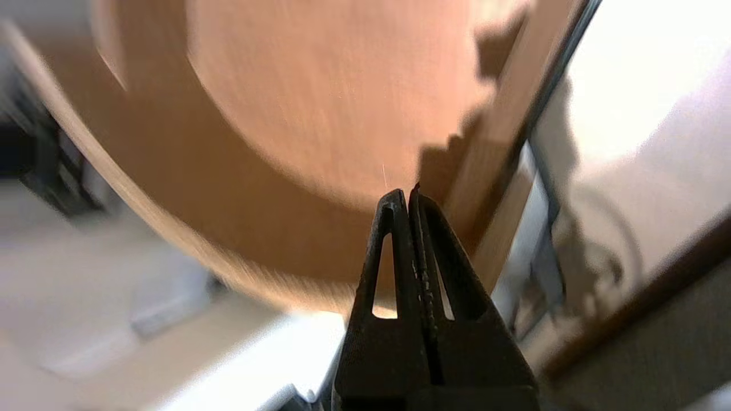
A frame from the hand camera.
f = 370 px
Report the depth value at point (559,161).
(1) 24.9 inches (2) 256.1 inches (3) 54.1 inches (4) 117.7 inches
(1)
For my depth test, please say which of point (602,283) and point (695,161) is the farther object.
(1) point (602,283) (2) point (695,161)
(1)
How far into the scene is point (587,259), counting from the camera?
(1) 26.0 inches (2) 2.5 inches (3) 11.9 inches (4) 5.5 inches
(1)
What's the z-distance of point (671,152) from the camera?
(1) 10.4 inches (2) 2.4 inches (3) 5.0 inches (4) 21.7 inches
(4)
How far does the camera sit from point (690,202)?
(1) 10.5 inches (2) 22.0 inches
(2)
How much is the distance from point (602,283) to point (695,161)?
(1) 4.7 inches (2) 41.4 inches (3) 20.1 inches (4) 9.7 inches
(4)
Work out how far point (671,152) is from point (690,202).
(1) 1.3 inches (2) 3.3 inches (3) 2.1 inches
(2)
